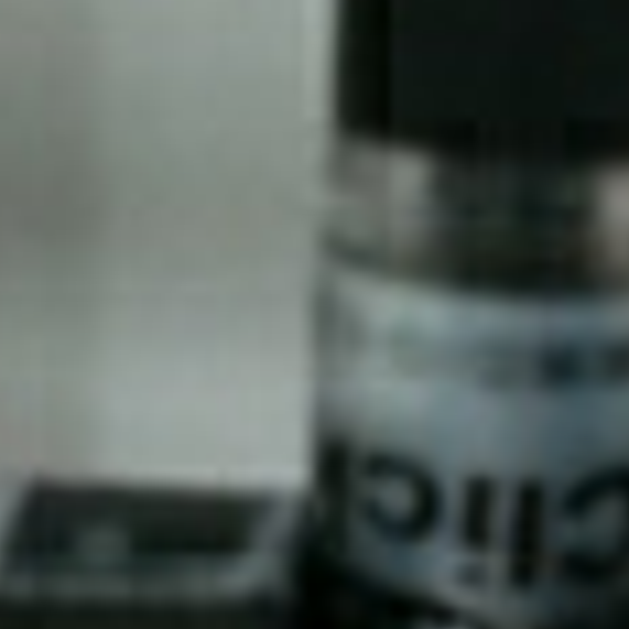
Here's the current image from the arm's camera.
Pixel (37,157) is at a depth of 12 centimetres.
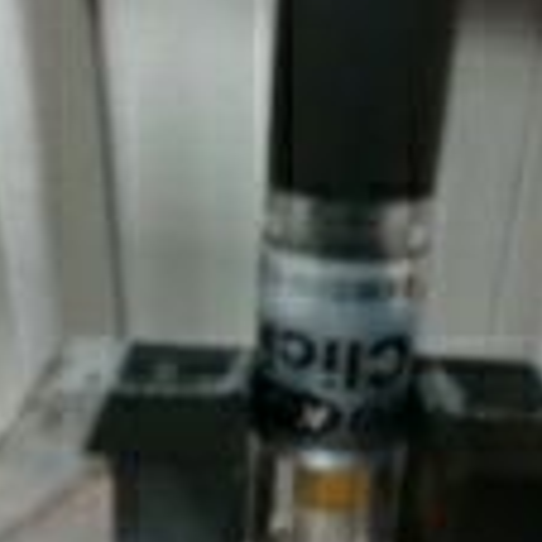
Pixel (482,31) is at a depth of 8 centimetres.
